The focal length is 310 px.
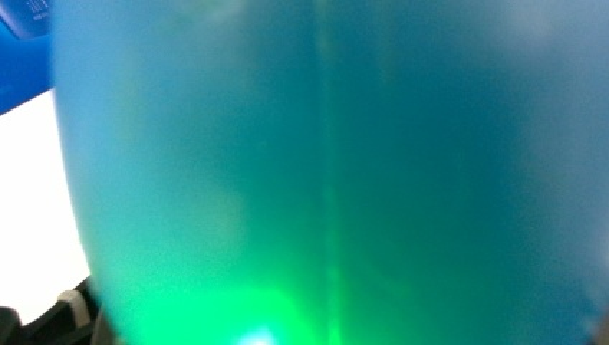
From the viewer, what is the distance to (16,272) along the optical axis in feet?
0.62

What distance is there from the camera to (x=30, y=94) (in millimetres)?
308

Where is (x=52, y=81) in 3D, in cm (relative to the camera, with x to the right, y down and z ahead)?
(-25.6, -9.2, 31.6)

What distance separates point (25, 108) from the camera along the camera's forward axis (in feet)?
0.98

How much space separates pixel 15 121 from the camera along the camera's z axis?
28.8 cm

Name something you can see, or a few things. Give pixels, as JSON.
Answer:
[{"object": "bottle", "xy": [323, 173]}]

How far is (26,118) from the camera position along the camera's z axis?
11.37 inches

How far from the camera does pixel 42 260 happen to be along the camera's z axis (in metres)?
0.19

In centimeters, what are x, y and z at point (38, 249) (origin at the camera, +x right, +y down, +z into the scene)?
(-17.1, 5.0, 19.9)

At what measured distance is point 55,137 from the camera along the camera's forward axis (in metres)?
0.27

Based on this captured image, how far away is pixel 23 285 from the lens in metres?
0.18
